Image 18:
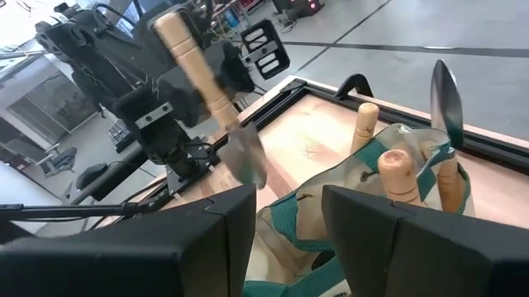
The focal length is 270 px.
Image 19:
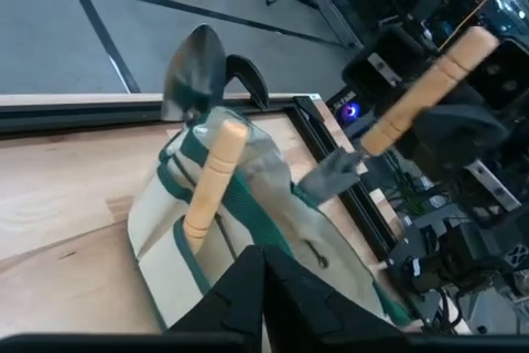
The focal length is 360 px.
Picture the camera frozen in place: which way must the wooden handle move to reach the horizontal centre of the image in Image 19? left
